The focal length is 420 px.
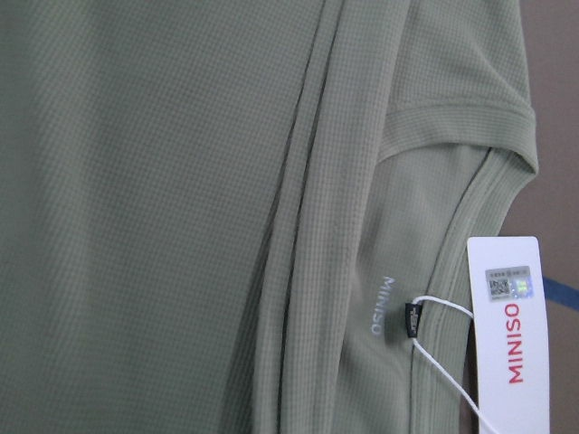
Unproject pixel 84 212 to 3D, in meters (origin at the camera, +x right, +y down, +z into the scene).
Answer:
(-0.077, -0.001, 0.157)

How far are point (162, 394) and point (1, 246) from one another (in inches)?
3.22

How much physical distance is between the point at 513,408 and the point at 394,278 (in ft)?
0.278

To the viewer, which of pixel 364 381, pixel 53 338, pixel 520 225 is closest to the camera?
pixel 53 338

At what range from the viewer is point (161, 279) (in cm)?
16.3

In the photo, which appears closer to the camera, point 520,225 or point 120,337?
point 120,337

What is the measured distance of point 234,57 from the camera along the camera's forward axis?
0.586 ft

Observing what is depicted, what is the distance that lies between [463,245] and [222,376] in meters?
0.119

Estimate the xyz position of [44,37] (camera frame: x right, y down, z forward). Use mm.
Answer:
(-97, -70, 164)

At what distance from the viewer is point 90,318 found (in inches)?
6.23

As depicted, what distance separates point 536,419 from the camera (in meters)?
0.193

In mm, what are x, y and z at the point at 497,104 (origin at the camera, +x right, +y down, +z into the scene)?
(99, -54, 201)

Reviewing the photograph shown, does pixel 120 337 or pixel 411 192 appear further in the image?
pixel 411 192

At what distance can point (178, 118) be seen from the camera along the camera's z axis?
0.561 ft

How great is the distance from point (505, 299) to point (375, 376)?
0.235ft

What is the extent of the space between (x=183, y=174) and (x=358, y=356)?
10.5 centimetres

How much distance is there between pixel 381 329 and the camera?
17.9 centimetres

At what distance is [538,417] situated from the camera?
19.3cm

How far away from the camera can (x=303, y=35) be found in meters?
0.186

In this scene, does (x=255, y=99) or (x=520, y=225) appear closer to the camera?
(x=255, y=99)

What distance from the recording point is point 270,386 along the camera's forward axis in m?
0.169

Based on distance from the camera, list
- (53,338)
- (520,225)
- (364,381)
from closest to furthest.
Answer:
(53,338), (364,381), (520,225)

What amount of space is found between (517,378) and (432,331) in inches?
1.93
